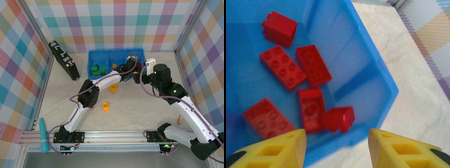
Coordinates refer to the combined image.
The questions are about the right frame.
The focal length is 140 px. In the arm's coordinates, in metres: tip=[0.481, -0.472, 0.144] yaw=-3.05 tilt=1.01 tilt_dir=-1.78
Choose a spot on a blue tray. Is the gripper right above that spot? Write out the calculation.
Blue tray: at (380, 80)
Where the gripper would land: (301, 146)
Error right in the picture ≈ 0.047 m
Error up in the picture ≈ 0.054 m
Picture right, in the arm's axes = (cos(yaw), sin(yaw)) = (cos(-3.05), sin(-3.05)) = (-0.996, -0.091)
Picture up, in the arm's axes = (-sin(yaw), cos(yaw)) = (0.091, -0.996)
Move = error right × picture right + error up × picture up = 0.047 × (-0.996, -0.091) + 0.054 × (0.091, -0.996) = (-0.042, -0.058) m
Goal = tip + move = (0.481, -0.472) + (-0.042, -0.058) = (0.439, -0.530) m
Distance to move = √((-0.042)² + (-0.058)²) = 0.072 m
Lined up (within 0.02 m)? 0.072 ≥ 0.02, so no
